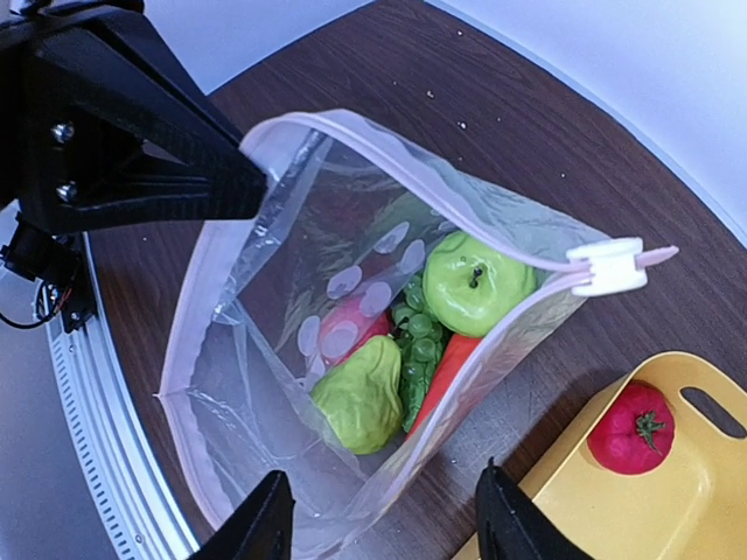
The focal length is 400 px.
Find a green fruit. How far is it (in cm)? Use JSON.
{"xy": [362, 397], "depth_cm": 26.4}
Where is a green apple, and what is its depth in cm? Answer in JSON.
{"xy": [476, 280], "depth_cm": 24.4}
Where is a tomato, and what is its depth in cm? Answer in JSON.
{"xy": [630, 426], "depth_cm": 25.0}
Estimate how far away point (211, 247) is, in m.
0.122
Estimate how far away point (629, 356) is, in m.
0.328
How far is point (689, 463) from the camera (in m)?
0.271
